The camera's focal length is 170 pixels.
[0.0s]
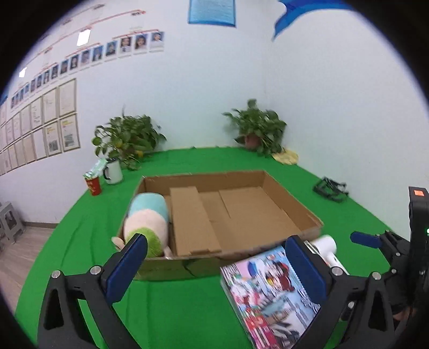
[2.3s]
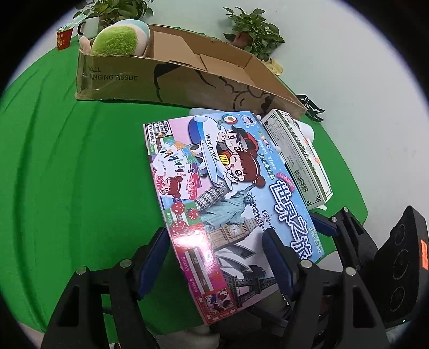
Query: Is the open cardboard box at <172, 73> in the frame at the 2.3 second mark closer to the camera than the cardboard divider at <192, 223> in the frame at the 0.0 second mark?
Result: Yes
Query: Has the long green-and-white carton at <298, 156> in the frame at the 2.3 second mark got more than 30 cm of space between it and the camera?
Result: No
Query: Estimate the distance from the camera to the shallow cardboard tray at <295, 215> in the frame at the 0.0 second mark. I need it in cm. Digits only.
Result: 40.7
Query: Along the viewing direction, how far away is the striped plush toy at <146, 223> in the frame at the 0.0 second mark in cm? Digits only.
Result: 27.7
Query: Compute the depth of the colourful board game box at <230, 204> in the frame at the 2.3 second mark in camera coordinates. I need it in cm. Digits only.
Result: 12.5
